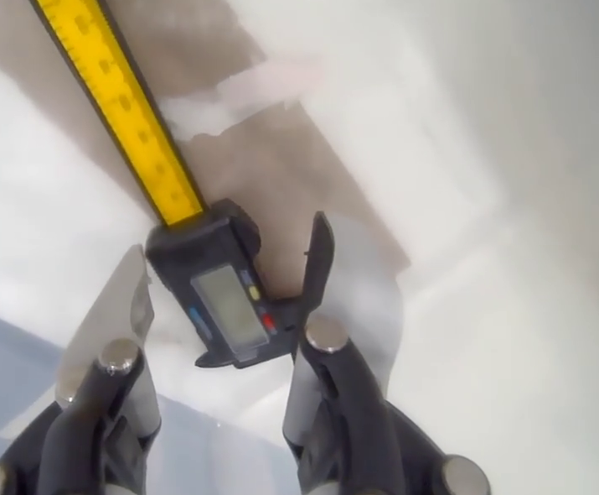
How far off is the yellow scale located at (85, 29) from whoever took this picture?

Along the camera's viewing axis, the yellow scale located at (85, 29) is 0.091m out.

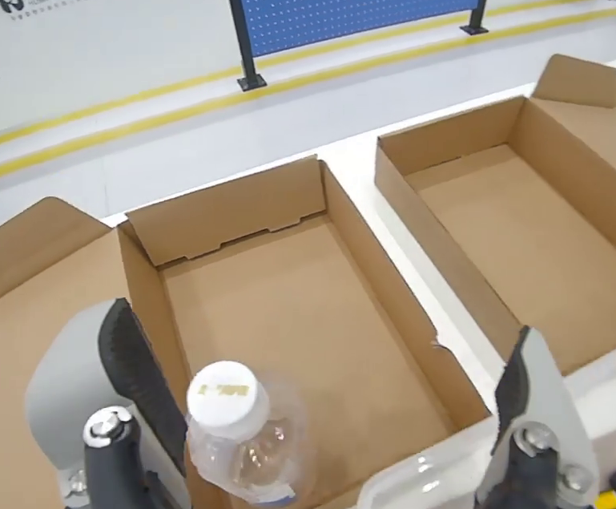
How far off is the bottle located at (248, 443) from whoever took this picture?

Along the camera's viewing axis, the bottle located at (248, 443) is 0.177m out.

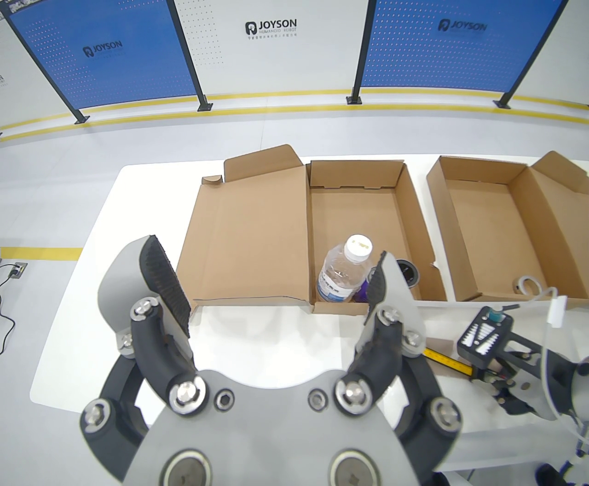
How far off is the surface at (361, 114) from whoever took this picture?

Along the camera's viewing axis, the surface at (361, 114) is 1.973m out.

